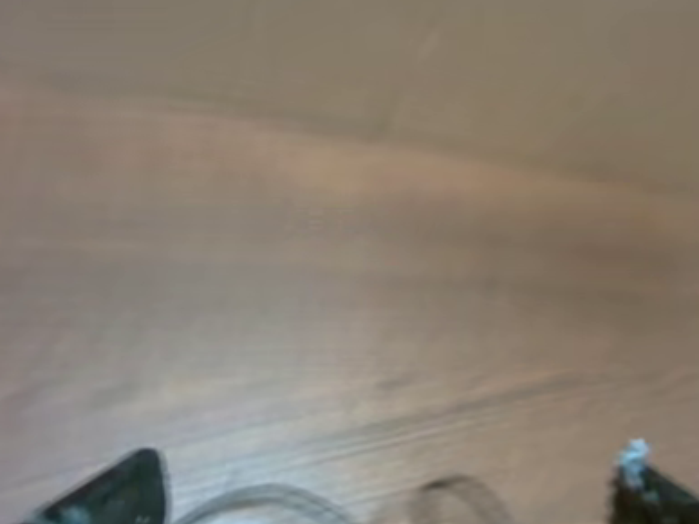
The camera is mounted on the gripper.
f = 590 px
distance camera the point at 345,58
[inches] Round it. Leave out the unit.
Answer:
20
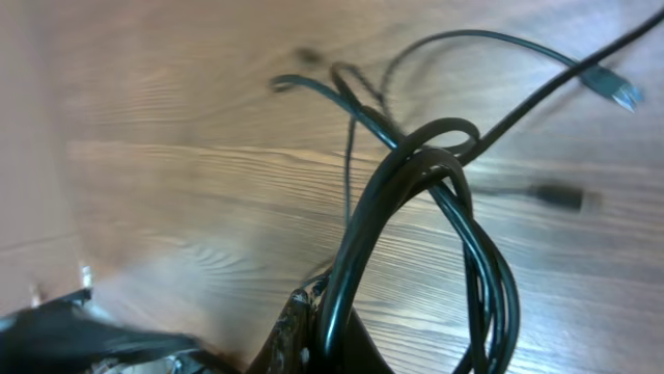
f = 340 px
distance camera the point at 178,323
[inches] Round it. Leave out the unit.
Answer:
25
